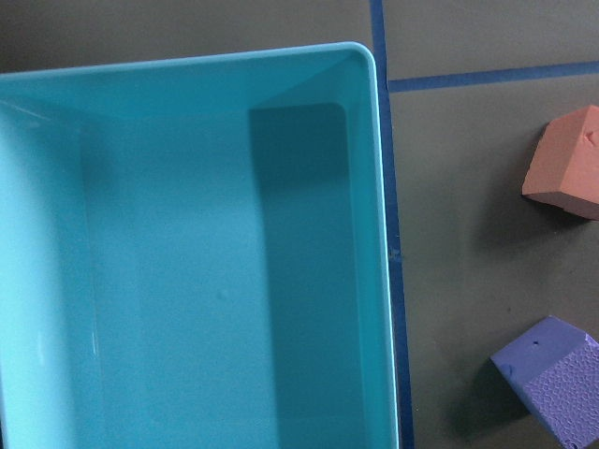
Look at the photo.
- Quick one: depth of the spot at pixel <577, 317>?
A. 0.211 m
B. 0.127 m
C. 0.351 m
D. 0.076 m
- C
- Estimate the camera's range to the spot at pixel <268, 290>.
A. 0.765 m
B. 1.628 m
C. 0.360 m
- C
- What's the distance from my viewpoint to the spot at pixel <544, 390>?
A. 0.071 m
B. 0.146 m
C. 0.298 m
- C
